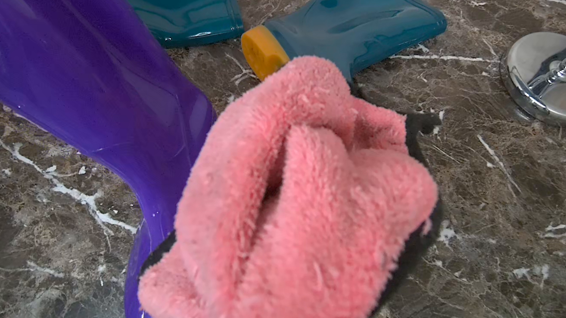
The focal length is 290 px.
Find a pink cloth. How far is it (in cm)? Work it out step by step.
Location: (309, 196)
Opposite edges: (191, 172), (387, 279)
Size in the image = √((387 - 191)² + (279 - 172)²) = 223 px
Actual size ≈ 5.7 cm
Distance = focal length · actual size / size in the image = 290 · 5.7 / 223 = 7.4 cm
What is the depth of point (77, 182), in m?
0.361
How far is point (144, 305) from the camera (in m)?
0.105
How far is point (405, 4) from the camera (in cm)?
45.1
